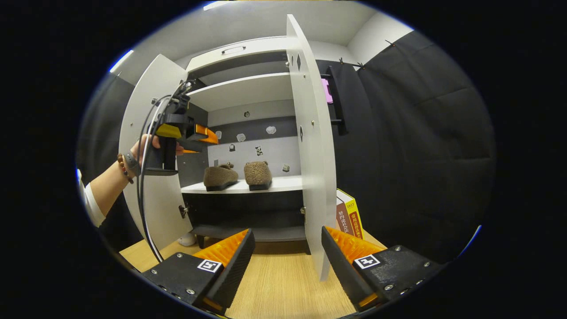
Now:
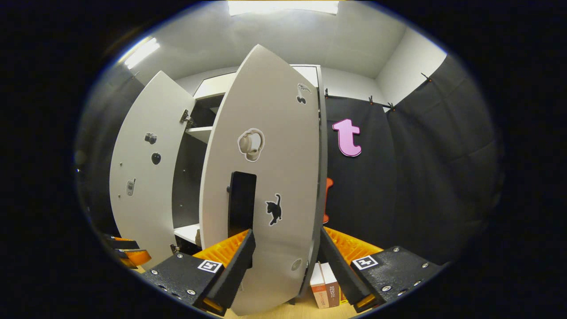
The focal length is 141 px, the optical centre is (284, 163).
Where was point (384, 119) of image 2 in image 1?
[355, 75]
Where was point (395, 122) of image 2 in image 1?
[365, 77]
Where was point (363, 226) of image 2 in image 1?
[352, 165]
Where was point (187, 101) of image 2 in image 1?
[181, 74]
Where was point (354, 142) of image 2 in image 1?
[329, 92]
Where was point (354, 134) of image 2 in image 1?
[327, 86]
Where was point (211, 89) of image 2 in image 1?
[200, 62]
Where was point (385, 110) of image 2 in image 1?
[356, 68]
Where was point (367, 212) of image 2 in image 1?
[353, 152]
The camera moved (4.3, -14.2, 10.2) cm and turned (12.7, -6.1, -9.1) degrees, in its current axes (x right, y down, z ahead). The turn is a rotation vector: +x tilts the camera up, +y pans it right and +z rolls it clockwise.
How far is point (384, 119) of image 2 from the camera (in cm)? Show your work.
Same point in image 1: (355, 75)
Lens distortion: too large to triangulate
Estimated depth ≈ 77.4 cm
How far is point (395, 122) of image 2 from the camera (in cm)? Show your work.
Same point in image 1: (365, 77)
Lens distortion: too large to triangulate
Estimated depth ≈ 72.6 cm
